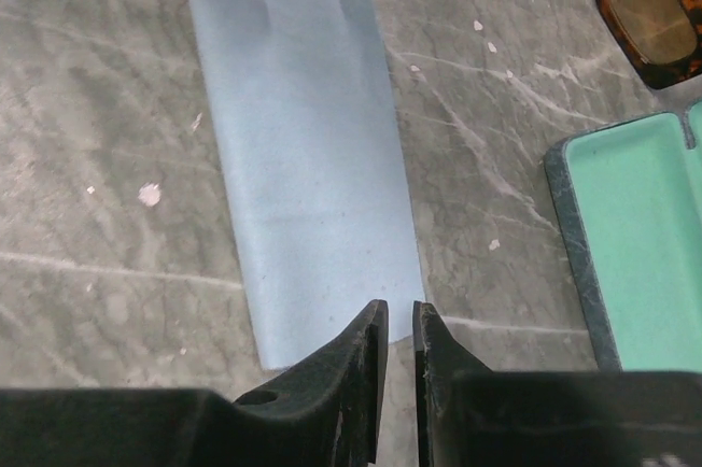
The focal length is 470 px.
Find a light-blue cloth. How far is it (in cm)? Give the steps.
Location: (294, 67)
Opposite edges: (226, 186), (400, 152)
Size in pixels = sqrt((400 - 226)^2 + (186 - 152)^2) = 177 px
Real size ≈ 6.7 cm
Distance = focal length * real size / size in pixels = 470 * 6.7 / 177 = 17.8 cm
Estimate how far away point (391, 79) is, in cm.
18.7
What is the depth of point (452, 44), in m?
0.195
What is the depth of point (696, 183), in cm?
20.7
